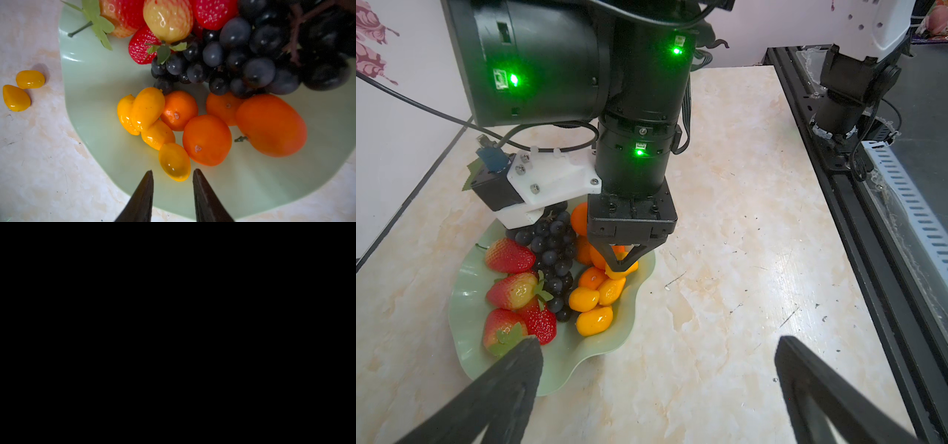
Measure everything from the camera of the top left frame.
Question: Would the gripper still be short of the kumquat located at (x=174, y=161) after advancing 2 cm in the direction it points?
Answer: no

